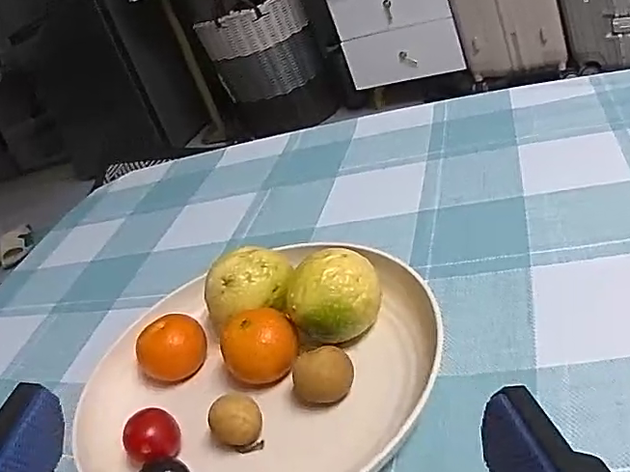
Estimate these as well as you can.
**Question:** I need the width of the small brownish-yellow fruit seen at (322, 372).
**Answer:** 2.8 cm

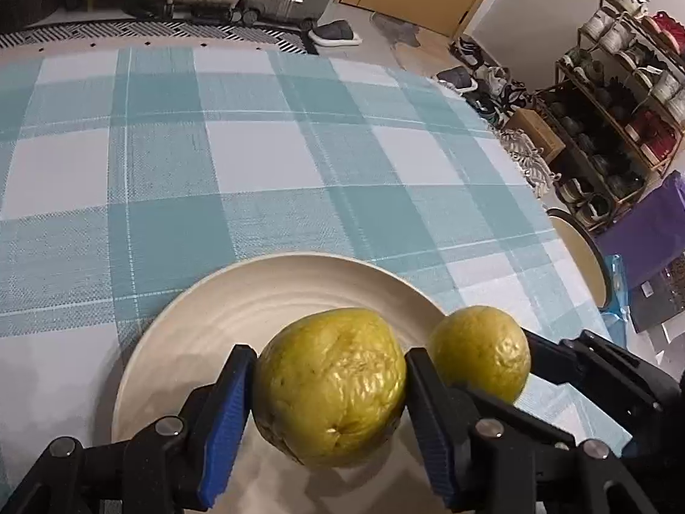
**Question:** I need the width of the lumpy yellow fruit seen at (330, 377).
**Answer:** 4.4 cm

